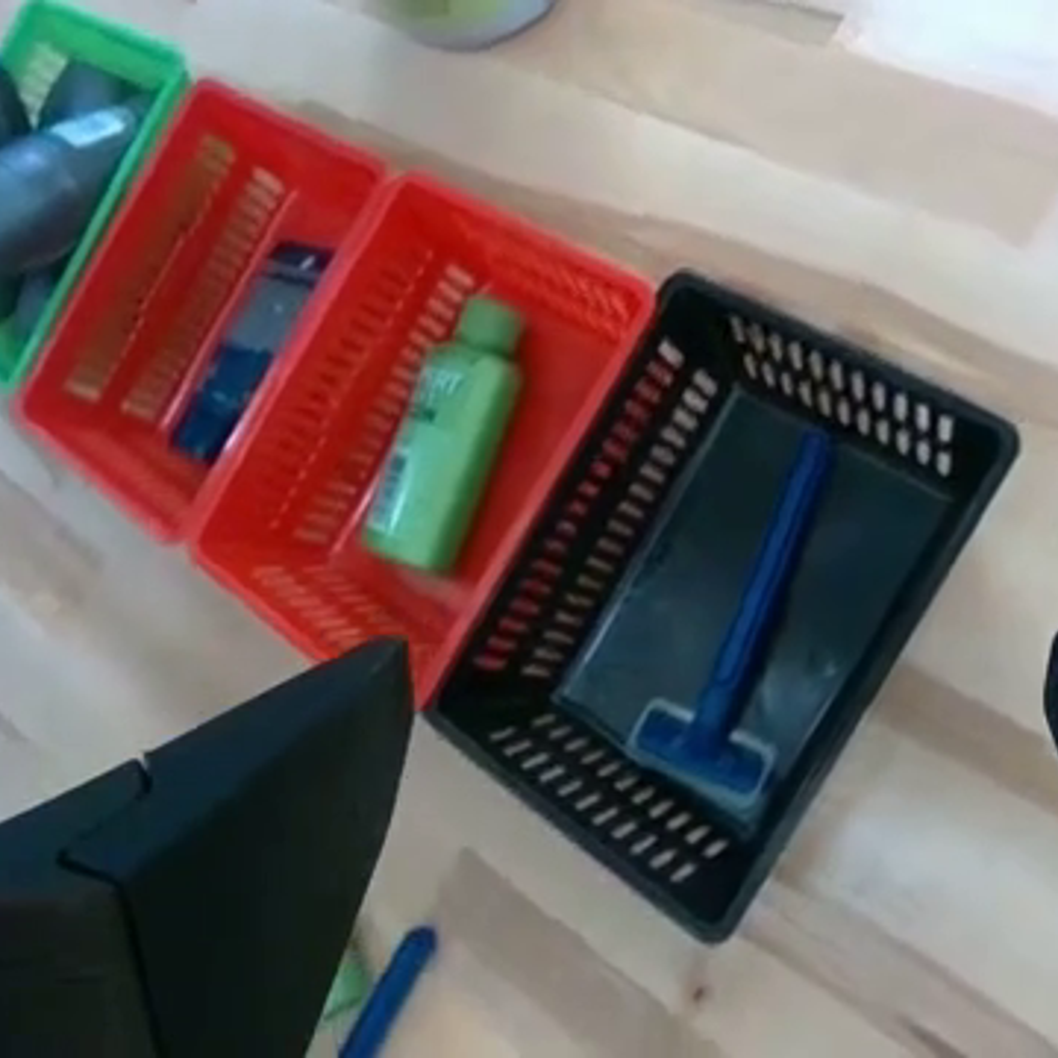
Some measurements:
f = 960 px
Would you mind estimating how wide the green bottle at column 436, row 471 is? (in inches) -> 1.3 in
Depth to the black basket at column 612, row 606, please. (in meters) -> 0.326 m
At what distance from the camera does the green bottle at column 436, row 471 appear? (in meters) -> 0.332 m
